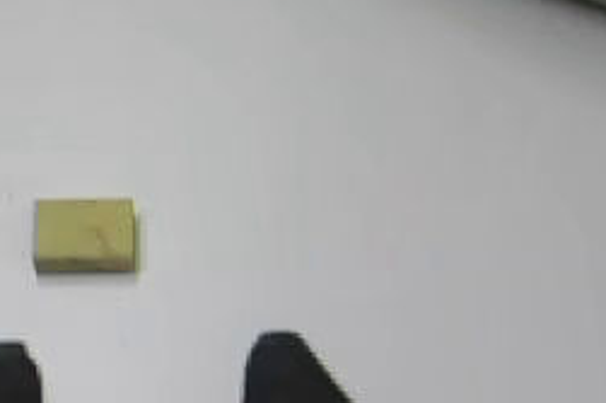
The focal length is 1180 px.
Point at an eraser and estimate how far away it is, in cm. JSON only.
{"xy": [85, 235], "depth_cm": 35.4}
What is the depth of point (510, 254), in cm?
36.2
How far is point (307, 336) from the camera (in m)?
0.35
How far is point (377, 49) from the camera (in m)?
0.40
